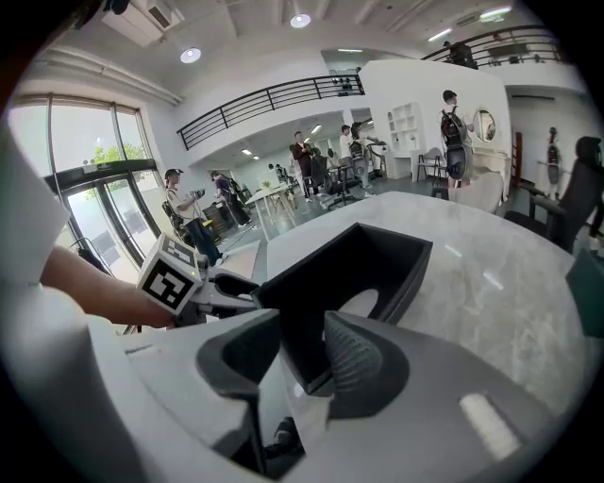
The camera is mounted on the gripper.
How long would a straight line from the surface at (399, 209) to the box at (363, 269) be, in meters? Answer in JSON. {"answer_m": 0.33}
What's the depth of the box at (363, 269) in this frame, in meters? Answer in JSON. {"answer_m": 0.25}
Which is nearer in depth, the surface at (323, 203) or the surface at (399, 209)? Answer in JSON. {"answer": "surface at (399, 209)"}
